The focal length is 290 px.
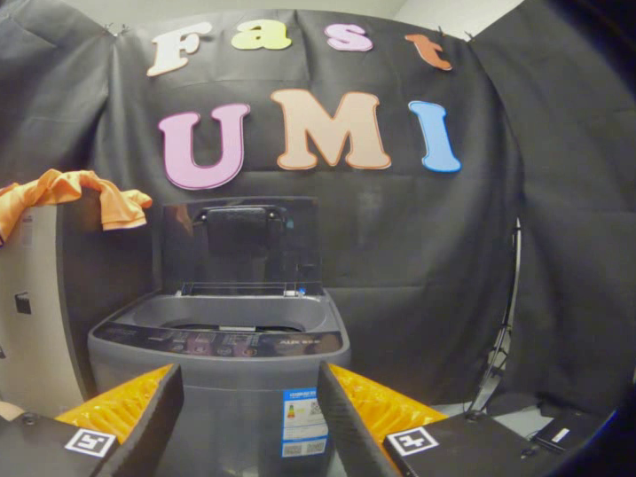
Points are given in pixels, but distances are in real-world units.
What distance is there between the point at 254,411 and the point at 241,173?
0.682 metres

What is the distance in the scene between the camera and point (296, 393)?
30.7 cm

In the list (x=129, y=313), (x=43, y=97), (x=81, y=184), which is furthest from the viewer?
(x=43, y=97)

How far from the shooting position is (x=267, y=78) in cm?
78.4

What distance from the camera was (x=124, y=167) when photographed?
2.459 ft

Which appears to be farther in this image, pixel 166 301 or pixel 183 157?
pixel 183 157

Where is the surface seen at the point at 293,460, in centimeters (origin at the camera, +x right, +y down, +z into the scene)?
(-1.3, 37.6, 30.9)

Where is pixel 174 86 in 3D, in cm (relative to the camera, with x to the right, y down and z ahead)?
(-44.3, -60.1, 76.1)

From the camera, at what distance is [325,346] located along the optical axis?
353 millimetres

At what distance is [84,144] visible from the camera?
678mm

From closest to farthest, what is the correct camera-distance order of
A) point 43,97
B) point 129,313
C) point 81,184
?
1. point 81,184
2. point 129,313
3. point 43,97

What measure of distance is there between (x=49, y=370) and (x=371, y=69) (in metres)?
1.223

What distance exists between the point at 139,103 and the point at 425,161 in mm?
956

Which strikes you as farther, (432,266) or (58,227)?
(432,266)

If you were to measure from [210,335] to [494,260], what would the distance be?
35.64 inches

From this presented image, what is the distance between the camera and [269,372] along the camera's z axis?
0.990ft

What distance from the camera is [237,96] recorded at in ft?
2.521

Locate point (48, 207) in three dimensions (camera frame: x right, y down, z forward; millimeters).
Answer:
(-358, -57, 266)

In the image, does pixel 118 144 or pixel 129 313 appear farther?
pixel 118 144

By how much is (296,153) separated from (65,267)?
644mm

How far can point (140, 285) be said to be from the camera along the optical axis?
0.519 metres

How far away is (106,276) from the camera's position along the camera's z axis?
385mm

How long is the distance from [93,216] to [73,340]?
0.731ft
